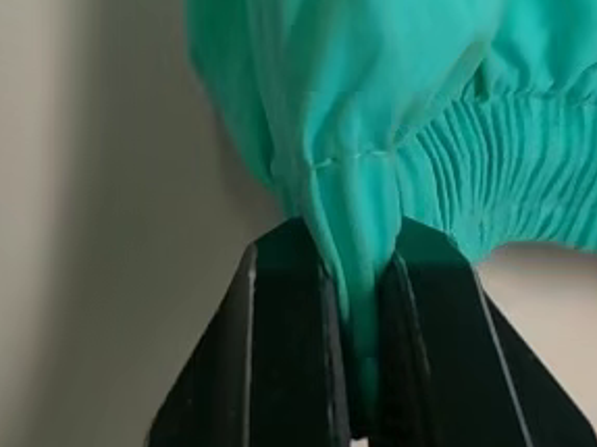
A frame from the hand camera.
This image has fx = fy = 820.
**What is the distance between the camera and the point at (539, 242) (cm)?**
~14.5 cm

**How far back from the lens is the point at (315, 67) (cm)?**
~8.5 cm

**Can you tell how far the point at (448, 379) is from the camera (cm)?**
~6.7 cm

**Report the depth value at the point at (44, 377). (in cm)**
~11.6 cm

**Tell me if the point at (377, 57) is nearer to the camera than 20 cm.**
yes

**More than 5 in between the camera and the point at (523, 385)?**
no

